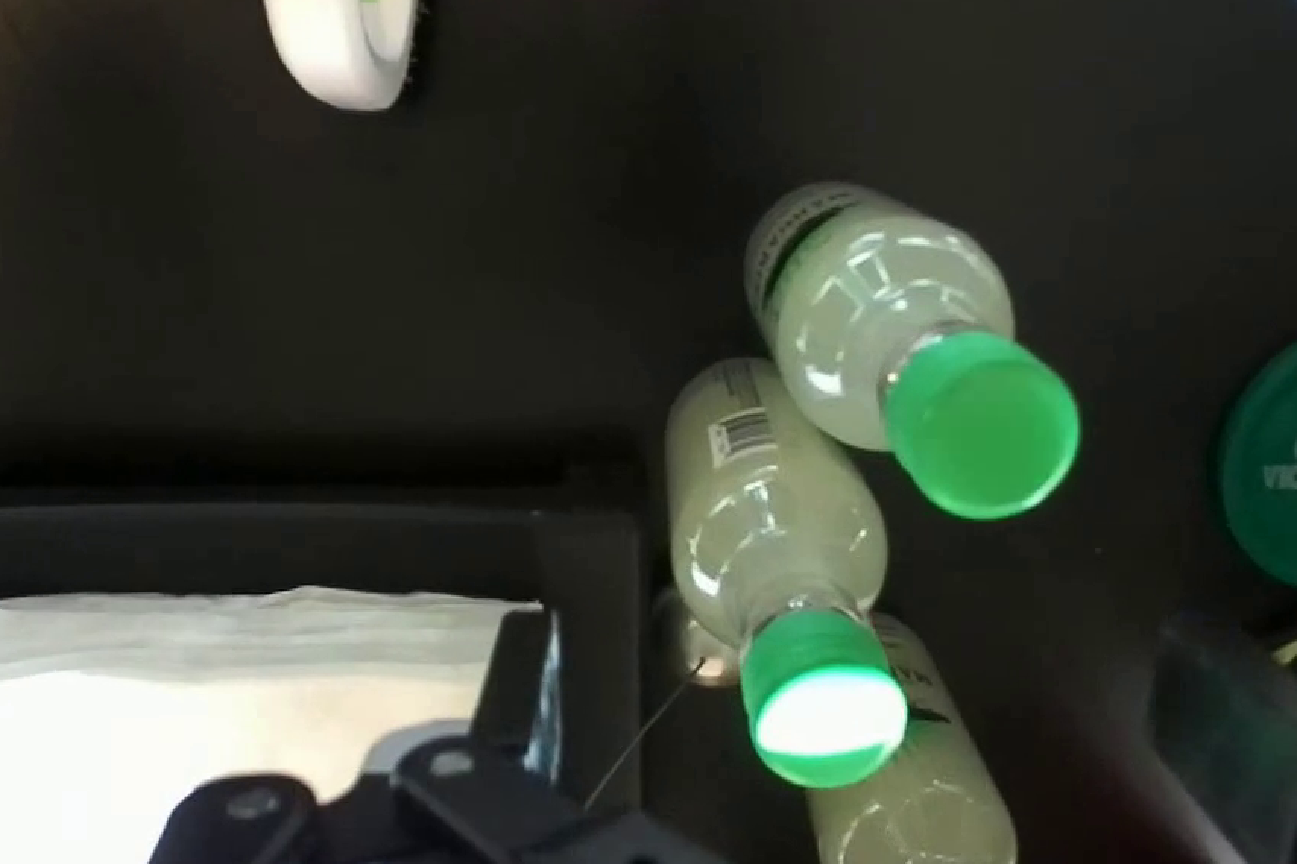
Does the round green lid at (x=823, y=699) stretch wider than 1 cm?
Yep.
What distance separates the round green lid at (x=823, y=699) from the camera in centimeters? No need to be exact.
18 cm.
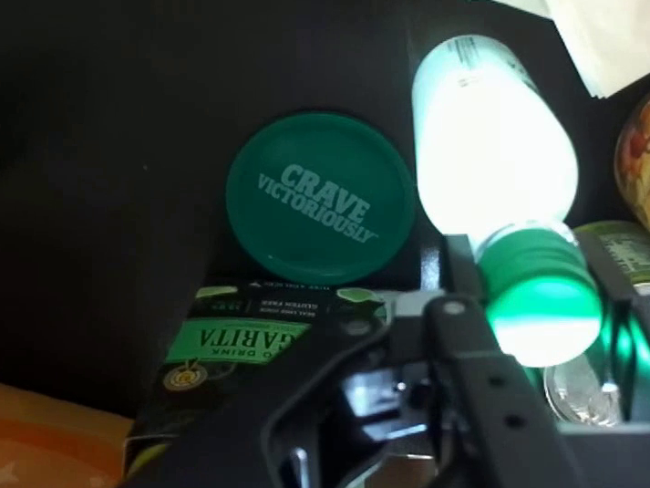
What distance separates the round green lid at (x=319, y=193) from the camera in centimeters? No need to be exact.
31 cm.
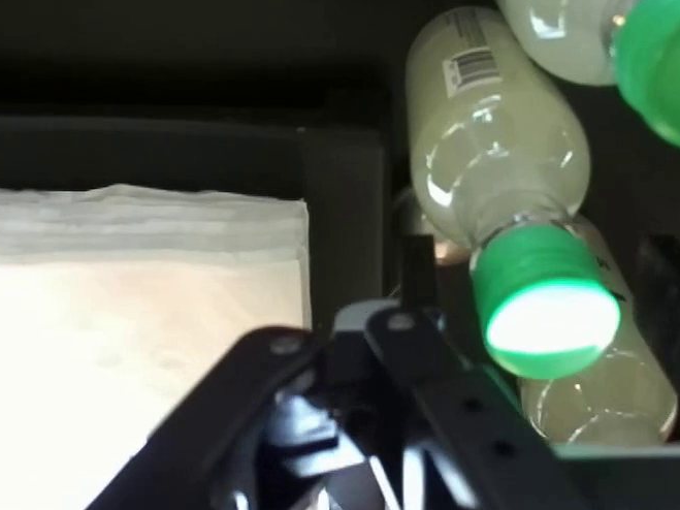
What distance separates the round green lid at (x=549, y=311) from the camera in centimeters? No need to be exact.
14 cm.
